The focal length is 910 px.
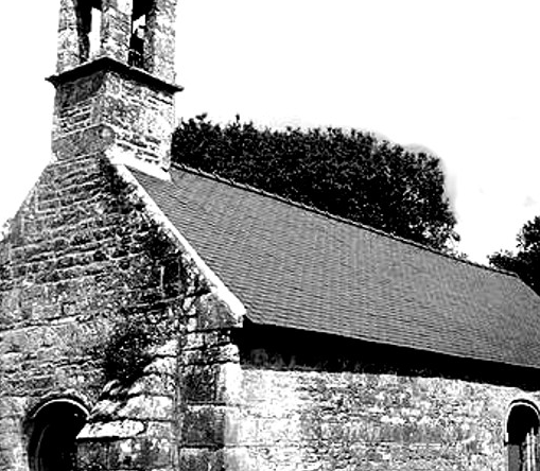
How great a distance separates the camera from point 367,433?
1357cm

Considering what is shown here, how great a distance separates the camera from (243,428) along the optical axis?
11.8 meters

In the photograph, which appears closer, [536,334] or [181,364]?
[181,364]

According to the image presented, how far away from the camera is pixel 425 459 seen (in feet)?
48.1

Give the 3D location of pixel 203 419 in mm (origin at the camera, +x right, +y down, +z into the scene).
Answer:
(-864, 2385, 11842)

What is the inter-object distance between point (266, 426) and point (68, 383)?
3530 mm

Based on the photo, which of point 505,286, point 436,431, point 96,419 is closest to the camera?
point 96,419

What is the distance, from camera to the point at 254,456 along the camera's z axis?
38.9 ft

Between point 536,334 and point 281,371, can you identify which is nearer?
point 281,371

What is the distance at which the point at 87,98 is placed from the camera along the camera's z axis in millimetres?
15171

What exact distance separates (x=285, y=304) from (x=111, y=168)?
3598 millimetres

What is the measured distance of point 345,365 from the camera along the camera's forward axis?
44.1ft

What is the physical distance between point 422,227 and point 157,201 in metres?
24.7

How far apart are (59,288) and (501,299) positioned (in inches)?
454

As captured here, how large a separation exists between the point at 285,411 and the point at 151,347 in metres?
2.08

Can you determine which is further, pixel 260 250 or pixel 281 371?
pixel 260 250

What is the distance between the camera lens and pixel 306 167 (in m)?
34.7

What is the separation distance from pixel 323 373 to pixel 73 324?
3968 mm

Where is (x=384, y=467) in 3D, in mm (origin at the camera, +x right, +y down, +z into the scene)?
(1746, 3532, 13798)

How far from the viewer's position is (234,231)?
15230mm

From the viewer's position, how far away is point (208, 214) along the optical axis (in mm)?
15266

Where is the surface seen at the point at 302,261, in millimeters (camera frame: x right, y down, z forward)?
(576, 455, 15890)

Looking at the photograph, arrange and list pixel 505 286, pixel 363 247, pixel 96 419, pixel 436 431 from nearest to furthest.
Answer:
pixel 96 419
pixel 436 431
pixel 363 247
pixel 505 286
